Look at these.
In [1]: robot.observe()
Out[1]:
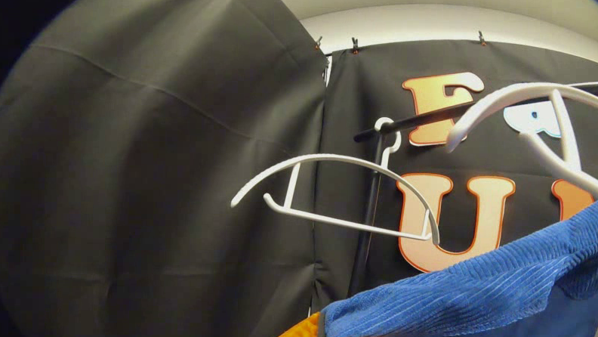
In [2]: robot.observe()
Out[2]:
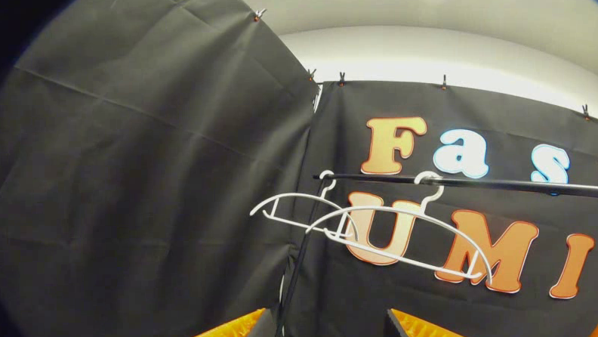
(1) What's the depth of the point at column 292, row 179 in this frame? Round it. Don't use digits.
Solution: forty-seven inches
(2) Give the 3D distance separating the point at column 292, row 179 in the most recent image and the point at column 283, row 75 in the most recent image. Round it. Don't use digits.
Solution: twenty-three inches
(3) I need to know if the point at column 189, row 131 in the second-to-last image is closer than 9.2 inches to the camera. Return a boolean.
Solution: false
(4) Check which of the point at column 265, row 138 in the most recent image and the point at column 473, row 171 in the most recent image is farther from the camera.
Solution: the point at column 265, row 138 in the most recent image
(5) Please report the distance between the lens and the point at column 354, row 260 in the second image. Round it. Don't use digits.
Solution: thirty-eight inches
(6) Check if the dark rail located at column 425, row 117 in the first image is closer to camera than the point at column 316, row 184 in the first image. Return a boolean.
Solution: true
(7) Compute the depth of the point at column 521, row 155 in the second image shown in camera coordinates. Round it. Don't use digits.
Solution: twenty-seven inches
